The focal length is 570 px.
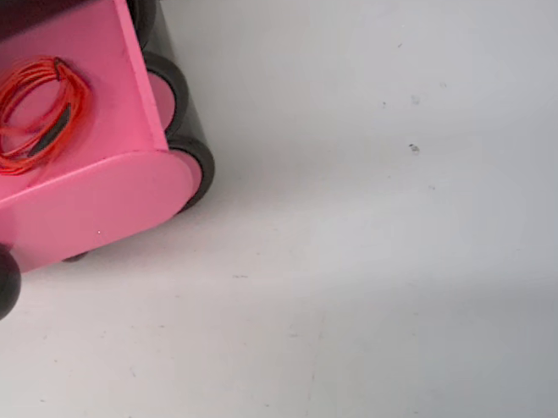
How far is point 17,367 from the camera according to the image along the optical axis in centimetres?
32.8

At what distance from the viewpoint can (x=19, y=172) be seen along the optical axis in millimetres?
245

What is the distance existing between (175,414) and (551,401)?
0.161 meters

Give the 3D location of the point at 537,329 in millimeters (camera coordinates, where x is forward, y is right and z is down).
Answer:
(317, 106, 50)

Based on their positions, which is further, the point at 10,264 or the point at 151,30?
the point at 151,30

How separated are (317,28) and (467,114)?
132 mm

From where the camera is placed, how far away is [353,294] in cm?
33.6

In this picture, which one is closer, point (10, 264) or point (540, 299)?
point (10, 264)

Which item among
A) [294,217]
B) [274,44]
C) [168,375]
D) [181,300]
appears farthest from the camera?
[274,44]

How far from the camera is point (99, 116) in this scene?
256 mm

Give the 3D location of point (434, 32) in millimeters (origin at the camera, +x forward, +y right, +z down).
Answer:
(446, 96, -113)

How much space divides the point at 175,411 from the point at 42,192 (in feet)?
0.492

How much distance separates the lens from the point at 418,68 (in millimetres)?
427

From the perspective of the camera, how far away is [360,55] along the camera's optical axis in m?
0.444

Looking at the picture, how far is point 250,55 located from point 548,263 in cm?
23.7

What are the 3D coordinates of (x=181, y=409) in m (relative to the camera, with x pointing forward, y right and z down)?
(0.306, -0.052, 0.099)

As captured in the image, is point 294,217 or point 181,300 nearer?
point 181,300

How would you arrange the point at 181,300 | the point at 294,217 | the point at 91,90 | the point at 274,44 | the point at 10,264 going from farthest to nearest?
the point at 274,44 > the point at 294,217 > the point at 181,300 > the point at 91,90 > the point at 10,264

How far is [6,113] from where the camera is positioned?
0.267 m

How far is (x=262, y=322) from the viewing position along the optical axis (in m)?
0.331

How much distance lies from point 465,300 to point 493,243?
1.37 inches

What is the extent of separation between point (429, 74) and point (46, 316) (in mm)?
287

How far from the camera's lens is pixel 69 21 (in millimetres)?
293
